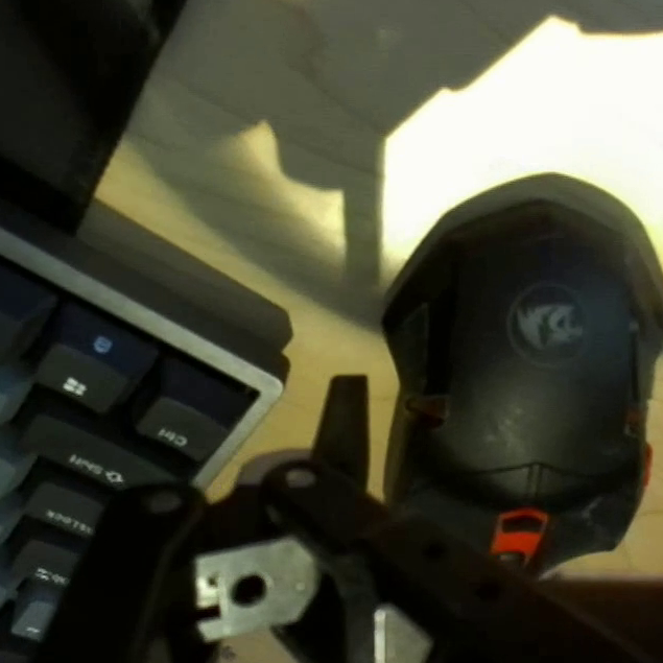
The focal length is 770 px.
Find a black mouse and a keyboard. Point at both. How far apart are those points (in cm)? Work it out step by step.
Black mouse: at (528, 306), depth ~ 16.0 cm
Keyboard: at (4, 384), depth ~ 16.8 cm
Difference in the image plane ~ 11.5 cm
Depth difference = 16.8 - 16.0 = 0.8 cm
Straight-line distance = sqrt(difference in the image plane**2 + depth difference**2) = sqrt(11.5**2 + 0.8**2) = 11.5 cm
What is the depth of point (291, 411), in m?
0.215
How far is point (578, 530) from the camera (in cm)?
17.7
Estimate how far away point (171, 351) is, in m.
0.180
